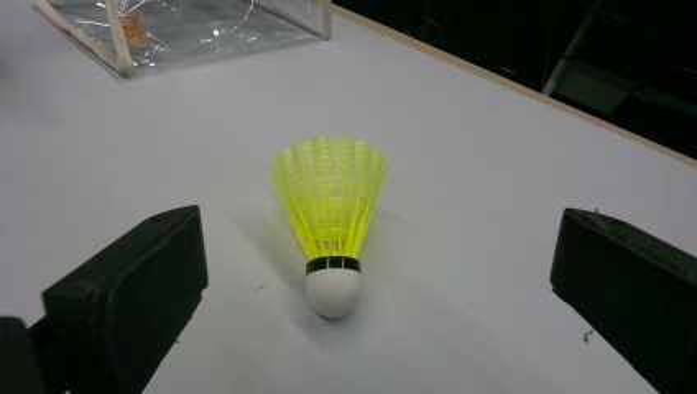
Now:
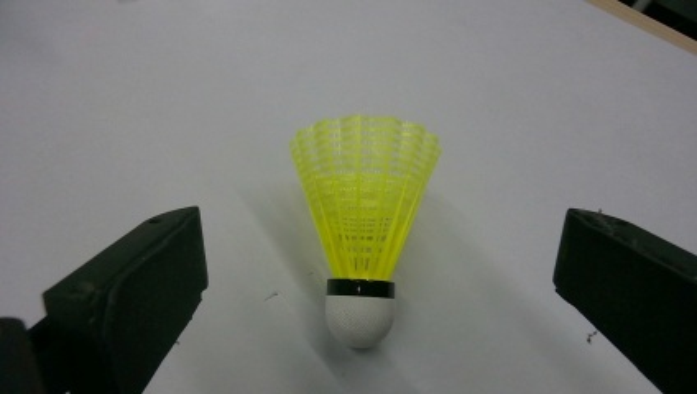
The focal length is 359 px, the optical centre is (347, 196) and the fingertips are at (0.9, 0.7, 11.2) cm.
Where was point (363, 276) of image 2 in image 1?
[334, 254]
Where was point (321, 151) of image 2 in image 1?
[297, 164]
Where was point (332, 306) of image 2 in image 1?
[312, 280]
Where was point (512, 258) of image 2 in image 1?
[458, 255]
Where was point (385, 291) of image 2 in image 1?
[353, 266]
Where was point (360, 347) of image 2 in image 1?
[337, 316]
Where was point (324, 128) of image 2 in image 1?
[299, 147]
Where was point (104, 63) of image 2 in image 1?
[103, 124]
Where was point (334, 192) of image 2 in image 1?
[308, 193]
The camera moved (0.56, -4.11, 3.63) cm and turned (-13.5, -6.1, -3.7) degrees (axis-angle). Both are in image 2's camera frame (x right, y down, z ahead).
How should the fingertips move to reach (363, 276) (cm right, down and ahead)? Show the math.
Match in image 1: (334, 254)
Lens distortion: small
Corrected for the turn = (334, 254) rotated by (13.5, 6.1, 3.7) degrees = (371, 169)
Disparity in y = 169 - 276 = -107 px
Pixels from centre = 169 - 196 = -27 px
Depth = (focal length * move down - pixels from centre * move ahead) / disparity = (359 * (-4.11) - (-27) * 3.63) / (-107) = (-1475.49 - (-98.01)) / (-107) = -1377.48 / (-107) = 12.9 cm
Right of the camera = (x - centre x) * depth / focal length = (363 - 347) * 12.9 / 359 = 0.6 cm
Down from the camera = (y - centre y) * depth / focal length = (276 - 196) * 12.9 / 359 = 2.9 cm
From the fingertips = (right, down, depth) - fingertips = (0.6, 2.9, 12.9) - (0.9, 0.7, 11.2) = (-0.3, 2.2, 1.7) cm
Between the fingers? no
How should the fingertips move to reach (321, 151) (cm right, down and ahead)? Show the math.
Match in image 1: (297, 164)
Lens distortion: small
Corrected for the turn = (297, 164) rotated by (13.5, 6.1, 3.7) degrees = (339, 74)
Disparity in y = 74 - 151 = -77 px
Pixels from centre = 74 - 196 = -122 px
Depth = (focal length * move down - pixels from centre * move ahead) / disparity = (359 * (-4.11) - (-122) * 3.63) / (-77) = (-1475.49 - (-442.86)) / (-77) = -1032.63 / (-77) = 13.4 cm
Right of the camera = (x - centre x) * depth / focal length = (321 - 347) * 13.4 / 359 = -1.0 cm
Down from the camera = (y - centre y) * depth / focal length = (151 - 196) * 13.4 / 359 = -1.7 cm
From the fingertips = (right, down, depth) - fingertips = (-1.0, -1.7, 13.4) - (0.9, 0.7, 11.2) = (-1.9, -2.4, 2.2) cm
Between the fingers? no
